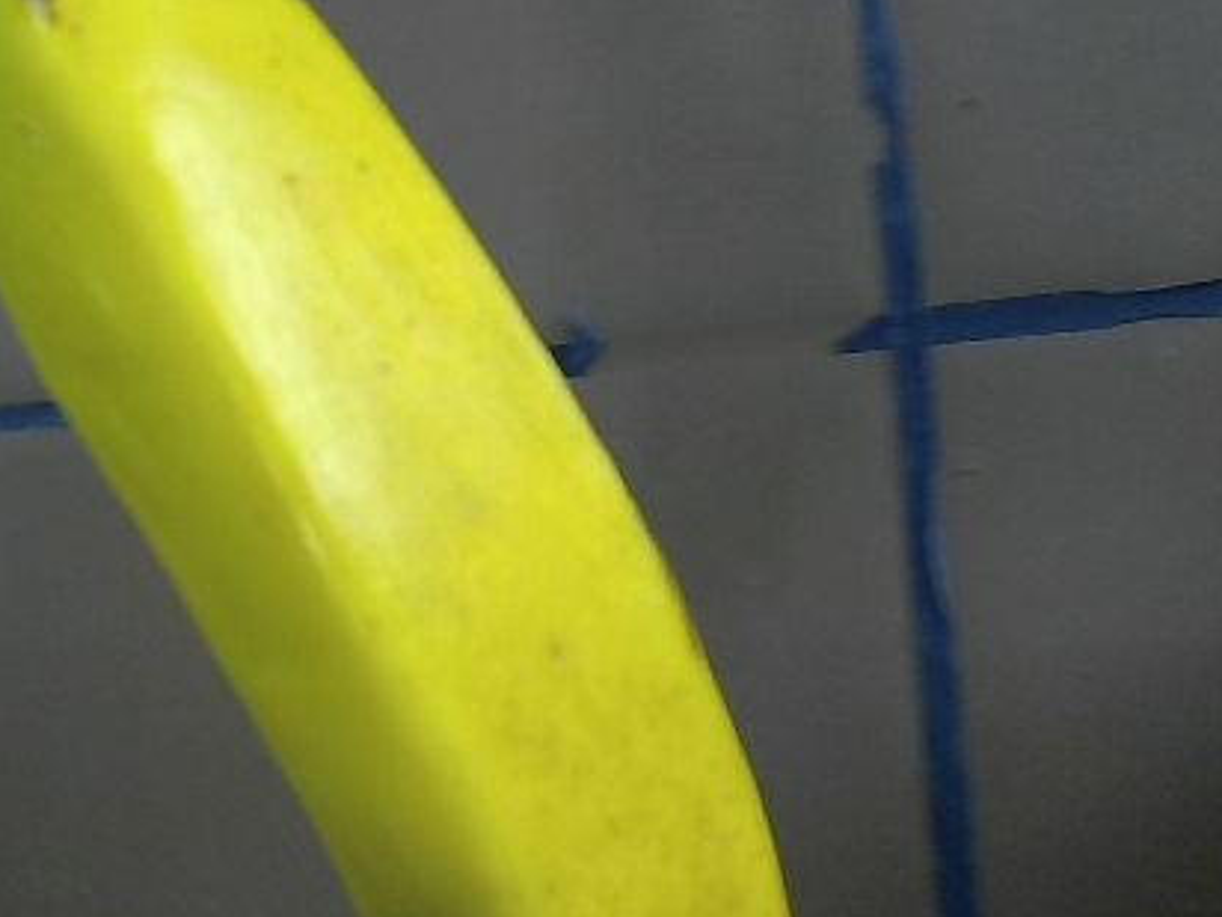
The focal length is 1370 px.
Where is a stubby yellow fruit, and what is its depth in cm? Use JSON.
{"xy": [250, 295], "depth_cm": 10.0}
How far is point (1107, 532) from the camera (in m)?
0.328
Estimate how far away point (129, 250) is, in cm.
9.9
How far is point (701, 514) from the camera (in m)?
0.376
